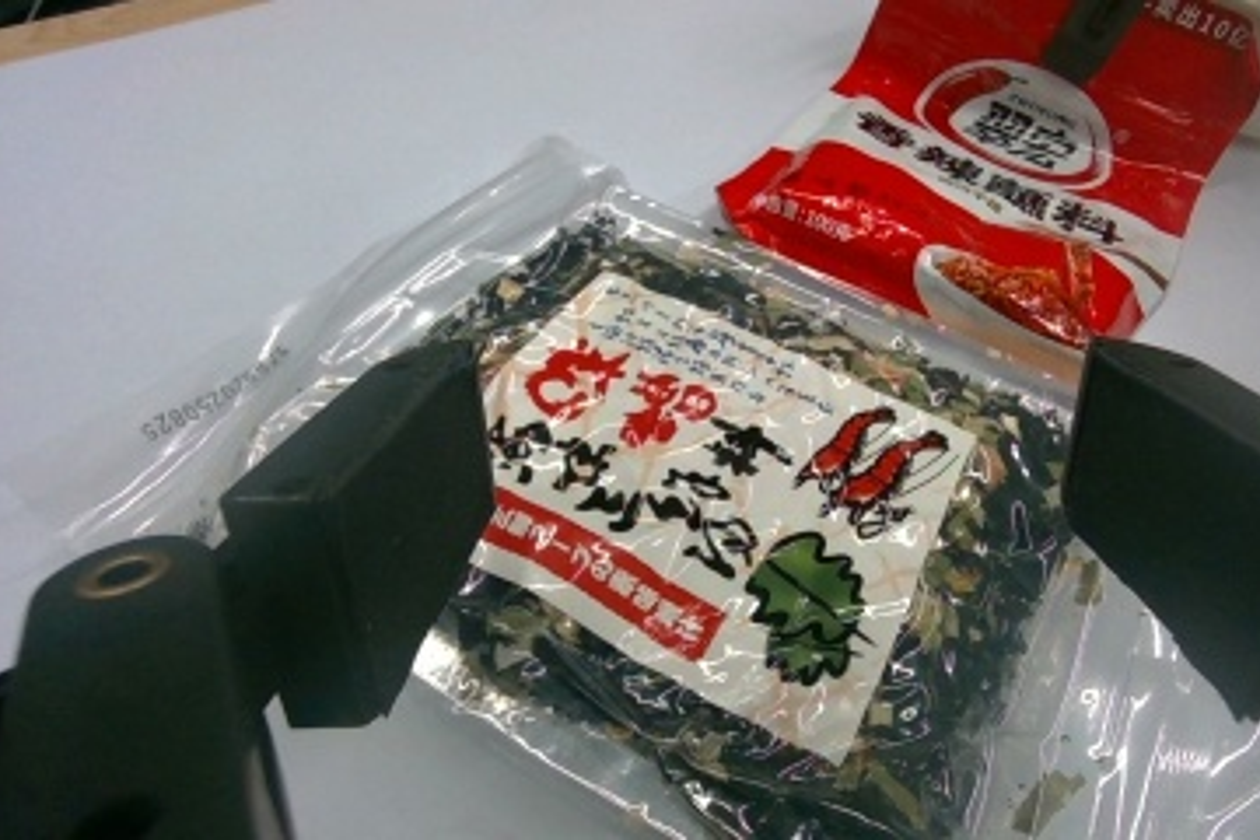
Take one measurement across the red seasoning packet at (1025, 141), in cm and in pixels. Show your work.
Physical size ≈ 15.5 cm
Edges: (852, 64), (1187, 213)
Apparent size = √((1187 − 852)² + (213 − 64)²) = 367 px
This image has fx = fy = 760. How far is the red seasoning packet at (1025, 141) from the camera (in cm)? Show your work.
Distance from the camera = focal length × physical size / apparent size = 760 × 15.5 / 367 = 32.1 cm
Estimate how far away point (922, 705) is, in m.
0.159
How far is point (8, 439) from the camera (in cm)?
19.2
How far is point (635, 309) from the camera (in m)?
0.224
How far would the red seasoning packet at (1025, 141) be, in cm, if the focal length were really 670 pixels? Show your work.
Distance from the camera = focal length × physical size / apparent size = 670 × 15.5 / 367 = 28.3 cm
